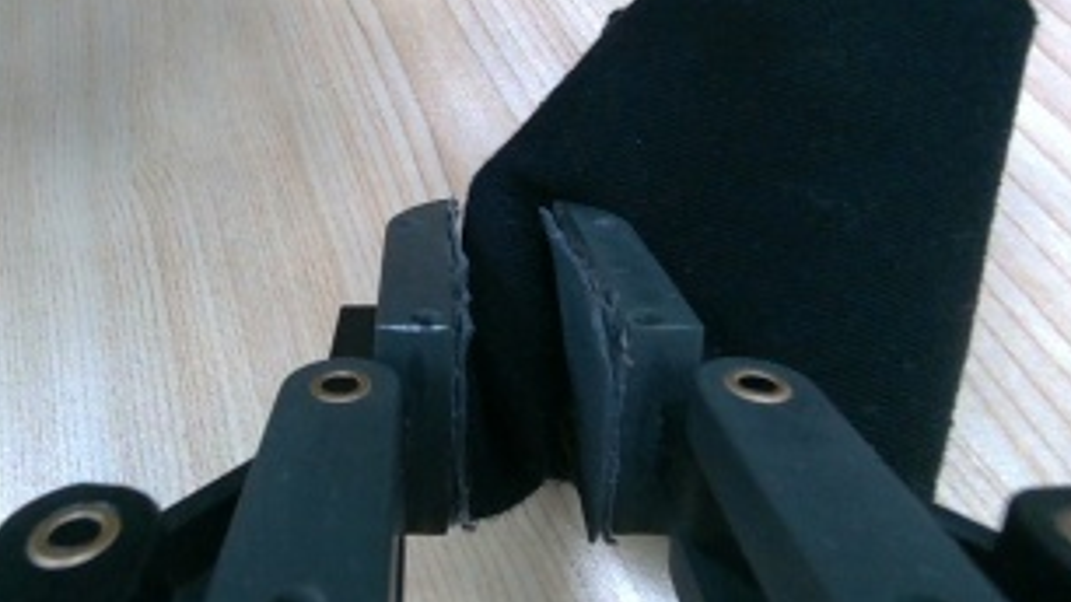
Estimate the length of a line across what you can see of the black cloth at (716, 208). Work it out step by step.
Actual size ≈ 6.1 cm
Edges: (489, 162), (983, 263)
Size in the image = sqrt((983 - 489)^2 + (263 - 162)^2) = 504 px
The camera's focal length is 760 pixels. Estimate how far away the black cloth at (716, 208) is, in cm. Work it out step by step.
Depth = focal length * actual size / size in the image = 760 * 6.1 / 504 = 9.2 cm
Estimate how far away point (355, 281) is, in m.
0.154
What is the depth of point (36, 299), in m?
0.159
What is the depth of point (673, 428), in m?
0.073
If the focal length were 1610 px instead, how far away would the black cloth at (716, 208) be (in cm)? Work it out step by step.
Depth = focal length * actual size / size in the image = 1610 * 6.1 / 504 = 19.5 cm
